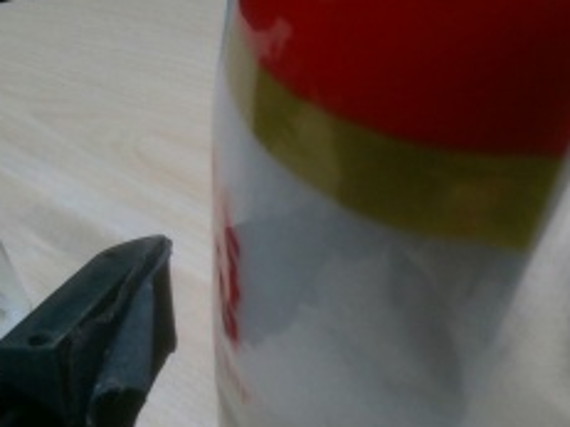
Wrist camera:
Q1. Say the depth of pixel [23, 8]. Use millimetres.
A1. Around 561 mm

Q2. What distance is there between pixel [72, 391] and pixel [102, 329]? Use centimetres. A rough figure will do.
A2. Around 1 cm

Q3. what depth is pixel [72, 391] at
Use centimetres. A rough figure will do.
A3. Around 7 cm

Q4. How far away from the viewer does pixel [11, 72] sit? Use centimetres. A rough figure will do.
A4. Around 42 cm

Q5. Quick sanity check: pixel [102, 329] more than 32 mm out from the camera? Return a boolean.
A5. True

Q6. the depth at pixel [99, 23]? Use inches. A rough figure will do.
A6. Around 20 in

